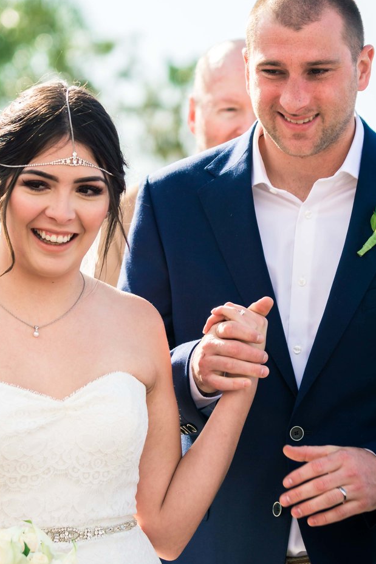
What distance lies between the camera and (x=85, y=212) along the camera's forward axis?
119 inches

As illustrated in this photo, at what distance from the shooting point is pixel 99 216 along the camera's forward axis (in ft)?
10.0

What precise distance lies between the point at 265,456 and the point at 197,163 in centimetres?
108

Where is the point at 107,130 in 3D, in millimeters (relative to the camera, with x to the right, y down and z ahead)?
(-246, -458, 3142)

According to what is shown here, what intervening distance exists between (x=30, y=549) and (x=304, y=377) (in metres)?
1.20

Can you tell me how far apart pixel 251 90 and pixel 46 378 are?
123 centimetres

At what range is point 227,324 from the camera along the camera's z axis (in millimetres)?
3004

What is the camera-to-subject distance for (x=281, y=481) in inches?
132

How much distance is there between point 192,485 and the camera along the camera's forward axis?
318 centimetres

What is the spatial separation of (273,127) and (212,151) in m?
0.41

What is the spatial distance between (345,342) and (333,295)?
0.15 metres

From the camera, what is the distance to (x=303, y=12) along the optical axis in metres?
3.41

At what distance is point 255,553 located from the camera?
3310mm

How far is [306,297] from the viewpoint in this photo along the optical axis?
3407 mm

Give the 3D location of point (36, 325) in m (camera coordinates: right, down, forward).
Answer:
(-0.45, 0.13, 3.07)

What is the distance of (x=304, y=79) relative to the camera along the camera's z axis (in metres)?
3.38

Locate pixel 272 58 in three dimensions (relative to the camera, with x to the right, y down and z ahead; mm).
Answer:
(276, -733, 3417)

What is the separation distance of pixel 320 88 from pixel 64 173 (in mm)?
929
